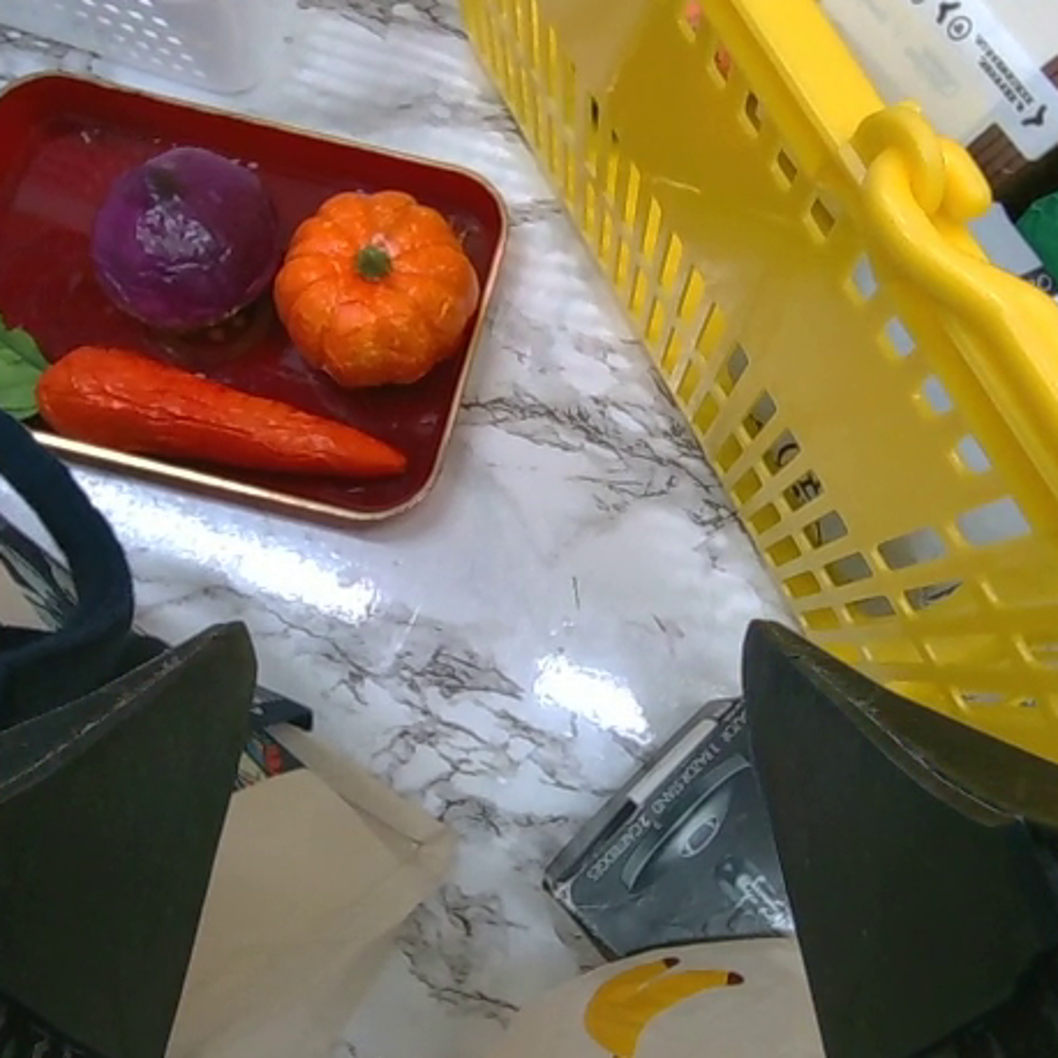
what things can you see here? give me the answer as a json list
["red tray", "purple round vegetable", "orange pumpkin", "carrot", "green leaf", "yellow plastic basket", "dark printed box", "cream fabric with a banana print", "dark blue strap", "marbled surface", "gripper fingers"]
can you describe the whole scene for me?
a gripper is held over a white marbled surface, with a red tray of vegetables on the left and a yellow plastic basket on the right. a dark printed box and some cream fabric with a banana print are near the bottom.
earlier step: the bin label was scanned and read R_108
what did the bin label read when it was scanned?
the bin label read R_108.
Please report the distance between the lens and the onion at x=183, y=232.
Approx. 34.9 centimeters.
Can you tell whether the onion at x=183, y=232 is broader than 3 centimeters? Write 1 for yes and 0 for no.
1
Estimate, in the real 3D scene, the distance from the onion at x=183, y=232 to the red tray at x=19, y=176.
Approx. 12.8 centimeters.
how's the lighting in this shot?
bright, with glare on the surface
